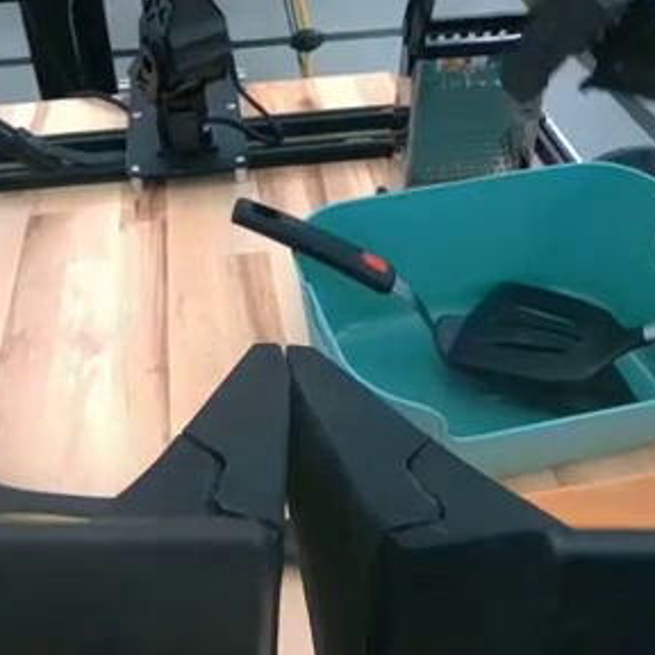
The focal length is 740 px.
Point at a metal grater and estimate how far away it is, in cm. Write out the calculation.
Pixel: (469, 128)
Edge pixels: (410, 121), (540, 121)
Size in pixels = 540 − 410 = 130 px
Actual size ≈ 11.5 cm
Depth = focal length × actual size / size in pixels = 740 × 11.5 / 130 = 65.5 cm
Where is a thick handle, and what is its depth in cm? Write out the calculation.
Pixel: (267, 221)
Edge pixels: (235, 205), (395, 282)
Size in pixels = √((395 − 235)² + (282 − 205)²) = 178 px
Actual size ≈ 11.8 cm
Depth = focal length × actual size / size in pixels = 740 × 11.8 / 178 = 49.1 cm
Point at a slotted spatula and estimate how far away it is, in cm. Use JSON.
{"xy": [535, 335], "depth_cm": 51.3}
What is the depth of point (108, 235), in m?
0.709
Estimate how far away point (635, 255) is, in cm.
53.8
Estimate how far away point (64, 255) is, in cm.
69.2
